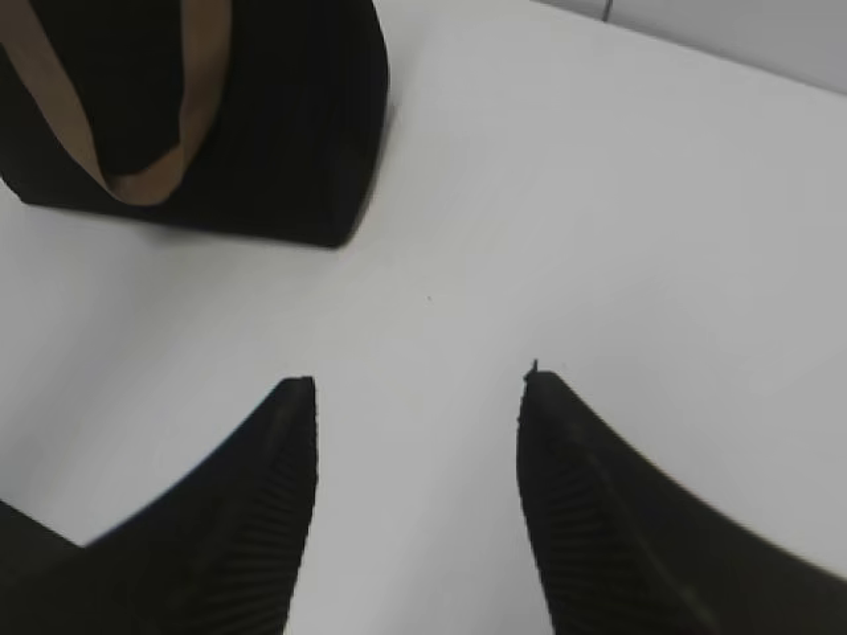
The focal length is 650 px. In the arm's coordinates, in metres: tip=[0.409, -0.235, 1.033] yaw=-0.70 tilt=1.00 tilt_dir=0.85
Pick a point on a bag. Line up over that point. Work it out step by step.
Bag: pixel (279, 119)
Spot straight below the gripper: (404, 615)
Error right in the image ≈ -0.077 m
Error up in the image ≈ 0.266 m
Image right, in the arm's axes = (cos(yaw), sin(yaw)) = (cos(-0.70), sin(-0.70)) = (0.765, -0.644)
Image up, in the arm's axes = (-sin(yaw), cos(yaw)) = (0.644, 0.765)
Move = error right * image right + error up * image up = -0.077 * (0.765, -0.644) + 0.266 * (0.644, 0.765) = (0.112, 0.253) m
New position = tip + move = (0.409, -0.235) + (0.112, 0.253) = (0.521, 0.018) m
Distance to move = sqrt(0.112^2 + 0.253^2) = 0.277 m
Lined up to begin with (within 0.02 m)? 0.277 >= 0.02, so no
